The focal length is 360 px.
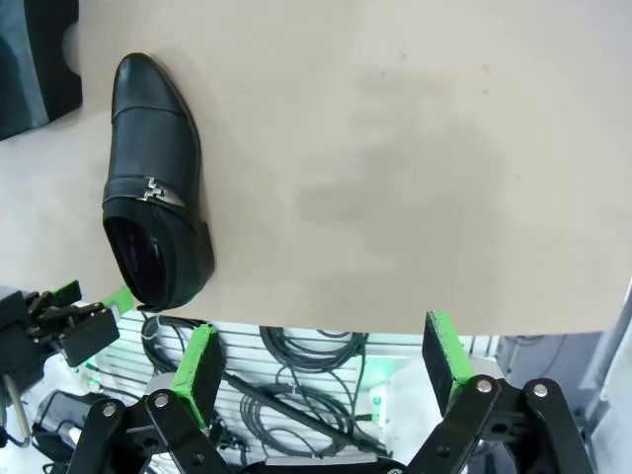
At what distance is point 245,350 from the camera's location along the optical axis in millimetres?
631

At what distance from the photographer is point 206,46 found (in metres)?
0.313

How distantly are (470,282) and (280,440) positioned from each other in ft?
1.894

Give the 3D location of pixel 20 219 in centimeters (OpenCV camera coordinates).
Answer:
(-49.8, -4.5, 45.0)

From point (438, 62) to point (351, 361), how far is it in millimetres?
481

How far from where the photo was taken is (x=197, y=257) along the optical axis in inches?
13.78

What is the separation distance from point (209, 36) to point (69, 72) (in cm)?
19.5

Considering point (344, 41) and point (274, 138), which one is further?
point (274, 138)

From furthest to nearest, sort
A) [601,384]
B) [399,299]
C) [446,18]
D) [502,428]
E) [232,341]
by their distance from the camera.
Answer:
1. [601,384]
2. [232,341]
3. [399,299]
4. [446,18]
5. [502,428]

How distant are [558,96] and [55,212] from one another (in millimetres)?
646

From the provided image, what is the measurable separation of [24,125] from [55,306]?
231mm

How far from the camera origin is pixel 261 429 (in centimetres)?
70.1

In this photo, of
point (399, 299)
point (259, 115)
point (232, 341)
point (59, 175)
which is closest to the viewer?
point (259, 115)

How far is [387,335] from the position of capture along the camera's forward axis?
559 millimetres

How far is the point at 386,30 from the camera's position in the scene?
281 millimetres

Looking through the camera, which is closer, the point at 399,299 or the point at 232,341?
the point at 399,299

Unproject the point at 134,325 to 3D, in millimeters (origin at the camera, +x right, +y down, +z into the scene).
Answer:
(-377, 163, 662)

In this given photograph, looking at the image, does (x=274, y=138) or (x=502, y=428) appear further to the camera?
(x=274, y=138)

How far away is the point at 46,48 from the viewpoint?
11.04 inches

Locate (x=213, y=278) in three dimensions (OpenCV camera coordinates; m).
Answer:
(-0.122, 0.038, 0.410)

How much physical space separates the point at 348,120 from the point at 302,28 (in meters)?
0.101

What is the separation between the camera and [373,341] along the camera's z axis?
570 mm

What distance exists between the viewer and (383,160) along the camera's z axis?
327 millimetres
